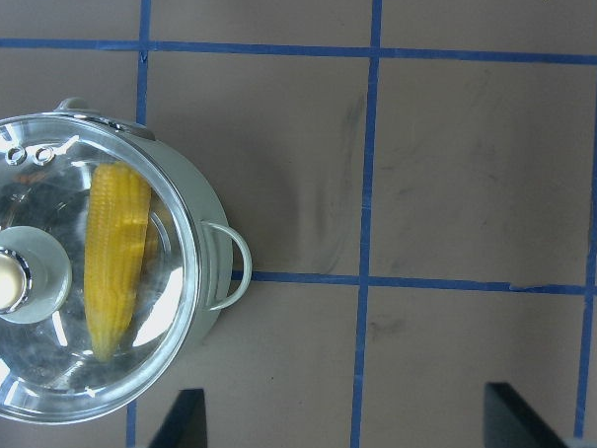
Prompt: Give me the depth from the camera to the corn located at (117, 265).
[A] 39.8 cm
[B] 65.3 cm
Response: [A] 39.8 cm

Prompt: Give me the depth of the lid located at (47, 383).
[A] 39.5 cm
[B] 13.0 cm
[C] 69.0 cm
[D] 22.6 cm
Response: [A] 39.5 cm

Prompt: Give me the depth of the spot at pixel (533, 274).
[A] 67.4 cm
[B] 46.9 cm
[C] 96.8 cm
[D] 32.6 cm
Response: [B] 46.9 cm

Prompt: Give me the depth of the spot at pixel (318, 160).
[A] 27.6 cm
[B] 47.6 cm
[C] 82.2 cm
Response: [B] 47.6 cm

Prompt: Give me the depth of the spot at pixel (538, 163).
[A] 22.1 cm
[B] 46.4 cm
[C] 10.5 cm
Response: [B] 46.4 cm

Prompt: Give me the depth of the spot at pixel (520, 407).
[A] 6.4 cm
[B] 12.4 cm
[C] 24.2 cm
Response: [B] 12.4 cm

